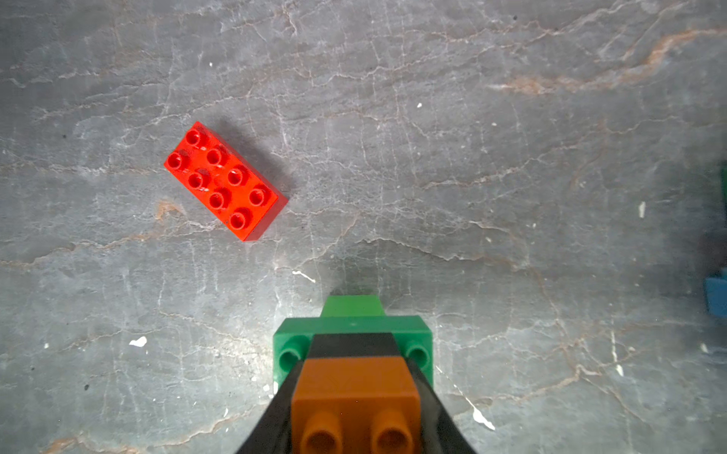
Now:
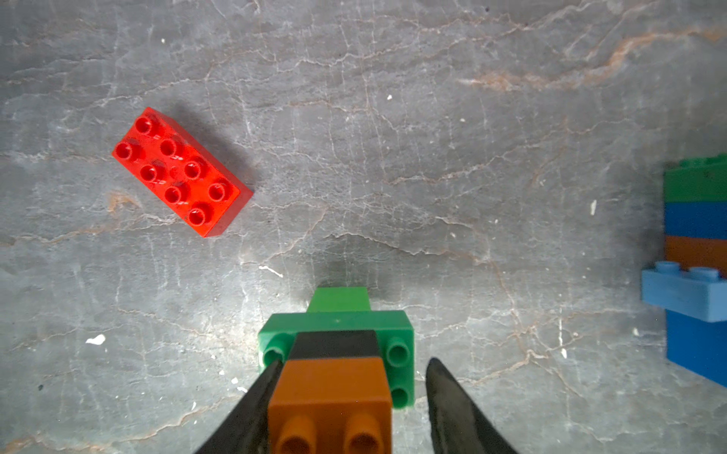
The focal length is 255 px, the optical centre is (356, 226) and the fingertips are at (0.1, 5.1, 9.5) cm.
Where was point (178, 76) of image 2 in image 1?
[222, 95]
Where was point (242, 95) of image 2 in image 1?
[279, 109]
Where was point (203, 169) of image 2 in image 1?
[244, 176]
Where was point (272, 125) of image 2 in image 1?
[307, 135]
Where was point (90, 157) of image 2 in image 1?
[143, 170]
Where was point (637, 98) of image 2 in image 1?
[682, 95]
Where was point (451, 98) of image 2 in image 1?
[482, 103]
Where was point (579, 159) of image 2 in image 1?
[622, 159]
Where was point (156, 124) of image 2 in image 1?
[204, 136]
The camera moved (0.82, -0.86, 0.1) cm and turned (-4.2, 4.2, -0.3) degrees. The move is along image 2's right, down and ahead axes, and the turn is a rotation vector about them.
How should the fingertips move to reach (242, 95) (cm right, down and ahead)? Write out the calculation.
Same point in image 1: (279, 109)
Lens distortion: small, but non-square pixels can throw off triangulation
Depth ≈ 15.3 cm
Right of the camera ≈ -6.8 cm
Down from the camera ≈ -7.3 cm
From the fingertips = (right, down, depth) − fingertips = (-6.8, -7.3, 15.3) − (0.1, 5.1, 9.5) = (-6.9, -12.4, 5.8) cm
Between the fingers? no
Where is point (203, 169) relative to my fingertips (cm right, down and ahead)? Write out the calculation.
Same point in image 1: (244, 176)
Lens distortion: small
With the camera's turn undone = (244, 176) rotated by (4.2, -4.2, 0.3) degrees = (219, 153)
Disparity in x = 219 − 203 = 16 px
Pixels from centre = 219 − 356 = -137 px
Depth = (focal length × move right − pixels from centre × move ahead) ÷ disparity = (255 × 0.82 − (-137) × 0.1) ÷ 16 = (209.1 − (-13.7)) ÷ 16 = 222.8 ÷ 16 = 13.9 cm
Right of the camera ≈ -8.3 cm
Down from the camera ≈ -2.9 cm
From the fingertips = (right, down, depth) − fingertips = (-8.3, -2.9, 13.9) − (0.1, 5.1, 9.5) = (-8.4, -8.0, 4.4) cm
Between the fingers? no
